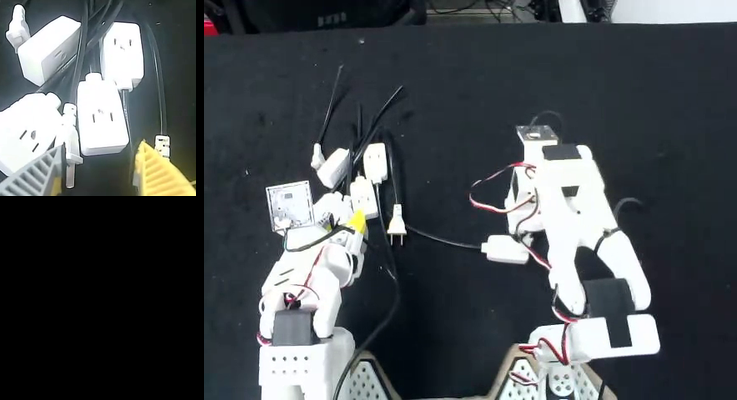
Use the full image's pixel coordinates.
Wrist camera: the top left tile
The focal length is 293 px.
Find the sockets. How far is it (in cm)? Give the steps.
Pixel: (100, 113)
Edge pixels: (77, 115), (123, 111)
Size in pixels = sqrt((123 - 77)^2 + (115 - 111)^2) = 46 px
Real size: about 3.1 cm
Depth = focal length * real size / size in pixels = 293 * 3.1 / 46 = 19.7 cm
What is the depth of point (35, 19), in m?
0.254
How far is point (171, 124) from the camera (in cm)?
22.5
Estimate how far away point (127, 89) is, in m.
0.216
